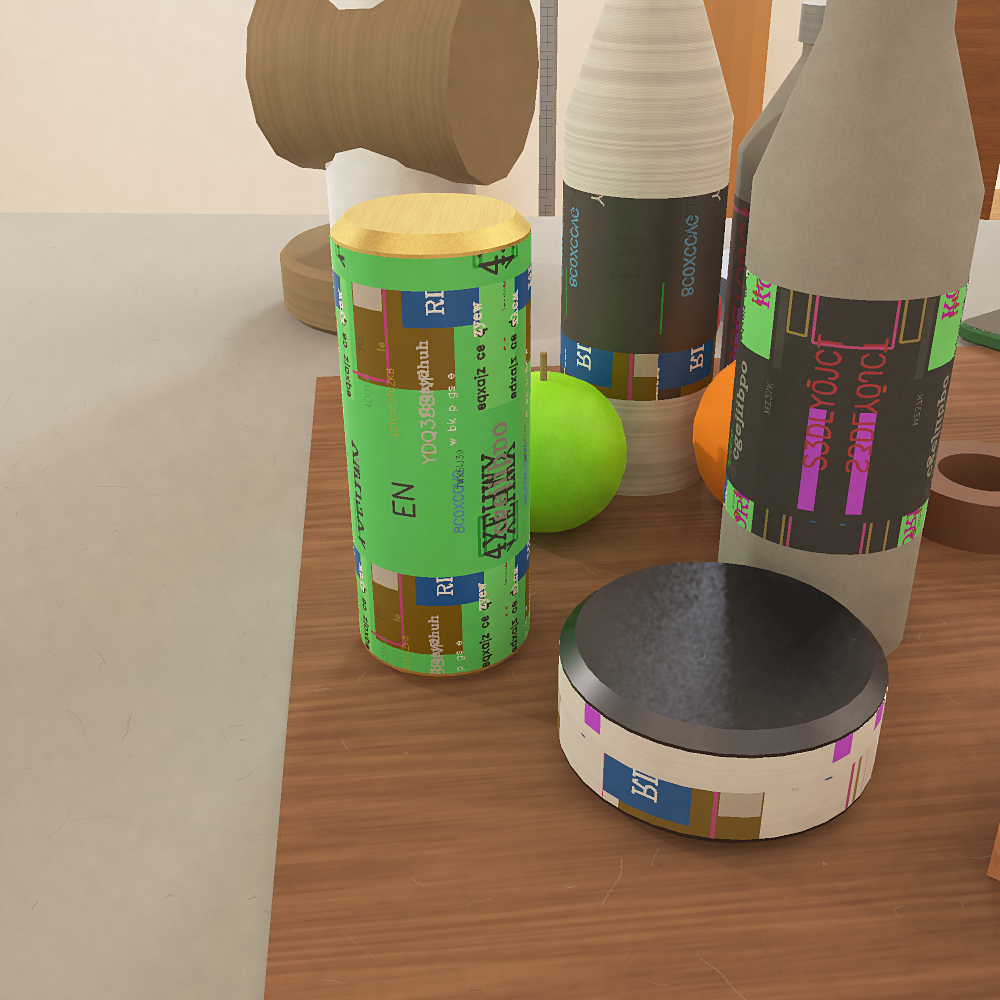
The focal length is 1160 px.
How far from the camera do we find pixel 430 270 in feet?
0.931

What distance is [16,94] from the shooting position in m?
3.097

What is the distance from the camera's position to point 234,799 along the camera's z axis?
0.989ft

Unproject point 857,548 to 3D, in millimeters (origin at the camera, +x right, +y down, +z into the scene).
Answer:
(102, 14, 329)

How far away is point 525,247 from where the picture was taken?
299 millimetres

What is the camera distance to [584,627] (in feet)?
1.008

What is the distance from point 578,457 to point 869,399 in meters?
0.112

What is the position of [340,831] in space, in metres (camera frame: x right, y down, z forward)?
(-0.040, 0.083, 0.290)

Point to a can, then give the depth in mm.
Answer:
(720, 701), 278 mm

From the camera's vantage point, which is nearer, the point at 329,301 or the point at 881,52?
the point at 881,52

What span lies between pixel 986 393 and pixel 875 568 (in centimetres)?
24.8

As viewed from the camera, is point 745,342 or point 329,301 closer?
point 745,342

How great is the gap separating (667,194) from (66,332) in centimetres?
37.5

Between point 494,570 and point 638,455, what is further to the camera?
point 638,455

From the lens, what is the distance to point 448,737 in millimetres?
322

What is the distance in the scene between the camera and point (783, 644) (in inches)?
11.79

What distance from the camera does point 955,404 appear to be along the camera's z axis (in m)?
0.528

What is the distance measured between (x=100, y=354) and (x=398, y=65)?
0.211 metres
